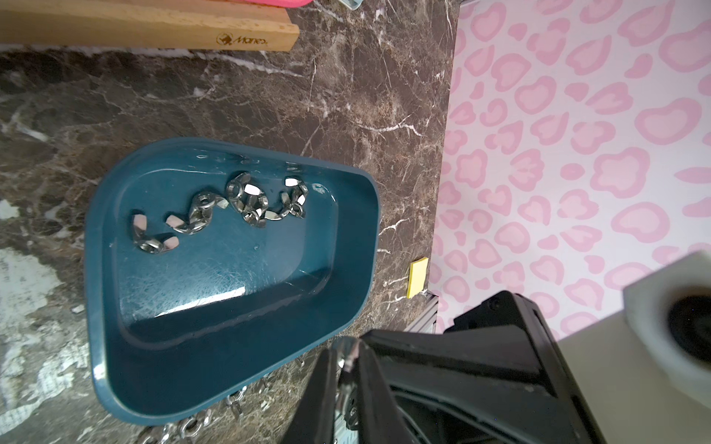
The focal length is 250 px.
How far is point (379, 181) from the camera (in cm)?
39.9
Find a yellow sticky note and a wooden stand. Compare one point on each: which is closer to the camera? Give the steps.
Yellow sticky note: at (418, 267), depth: about 56.8 cm
Wooden stand: at (124, 23), depth: about 11.5 cm
Comparison: 11.5 < 56.8
Closer: wooden stand
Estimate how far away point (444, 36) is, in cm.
49.5
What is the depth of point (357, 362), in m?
0.085
